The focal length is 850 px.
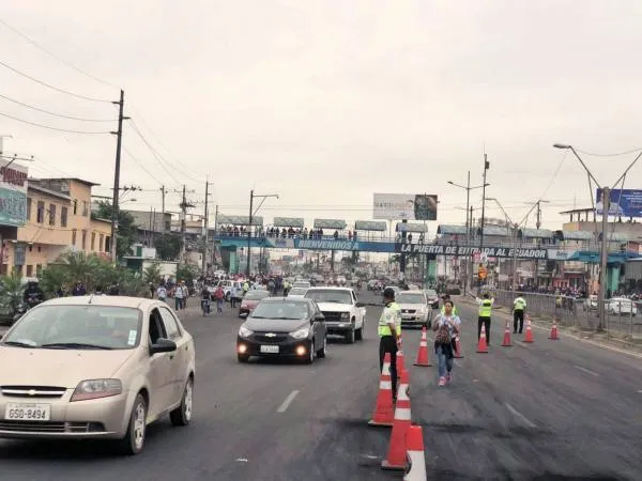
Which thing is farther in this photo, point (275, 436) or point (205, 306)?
point (205, 306)

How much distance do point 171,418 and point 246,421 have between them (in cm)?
110

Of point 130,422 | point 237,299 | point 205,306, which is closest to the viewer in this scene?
point 130,422

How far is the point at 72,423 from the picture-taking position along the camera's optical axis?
24.8ft

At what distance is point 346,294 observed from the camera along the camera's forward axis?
89.2 feet

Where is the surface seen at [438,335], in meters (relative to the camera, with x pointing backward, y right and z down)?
(-15.44, 2.12, 1.72)

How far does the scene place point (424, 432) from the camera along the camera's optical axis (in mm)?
10617

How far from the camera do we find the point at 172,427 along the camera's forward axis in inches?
407

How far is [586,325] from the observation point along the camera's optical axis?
1507 inches

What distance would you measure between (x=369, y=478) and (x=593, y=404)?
7.56m

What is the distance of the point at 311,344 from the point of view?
62.6 feet

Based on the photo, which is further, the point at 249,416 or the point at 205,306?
the point at 205,306

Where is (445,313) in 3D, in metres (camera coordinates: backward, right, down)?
(-15.78, 2.31, 1.36)

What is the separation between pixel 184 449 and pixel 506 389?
328 inches

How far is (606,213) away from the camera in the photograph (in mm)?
33938

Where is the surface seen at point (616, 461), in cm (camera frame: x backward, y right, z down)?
(-916, 318, 238)

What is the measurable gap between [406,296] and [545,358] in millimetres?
13084

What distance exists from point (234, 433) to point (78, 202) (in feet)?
175

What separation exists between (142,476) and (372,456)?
2.50 metres

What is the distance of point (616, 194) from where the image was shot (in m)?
48.8

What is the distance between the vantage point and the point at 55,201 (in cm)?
5472

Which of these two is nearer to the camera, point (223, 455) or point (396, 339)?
point (223, 455)

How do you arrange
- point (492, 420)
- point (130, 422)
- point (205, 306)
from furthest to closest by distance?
point (205, 306)
point (492, 420)
point (130, 422)
